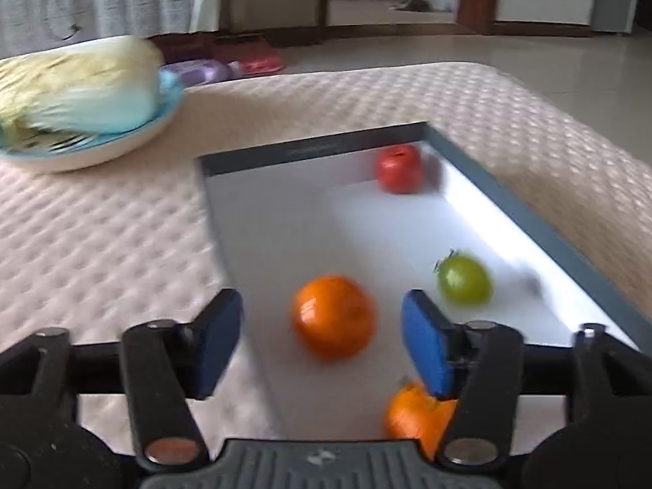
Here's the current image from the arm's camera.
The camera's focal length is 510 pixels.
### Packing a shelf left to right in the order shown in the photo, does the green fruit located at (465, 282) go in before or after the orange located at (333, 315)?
after

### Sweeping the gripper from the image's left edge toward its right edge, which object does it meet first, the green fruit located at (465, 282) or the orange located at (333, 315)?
the orange

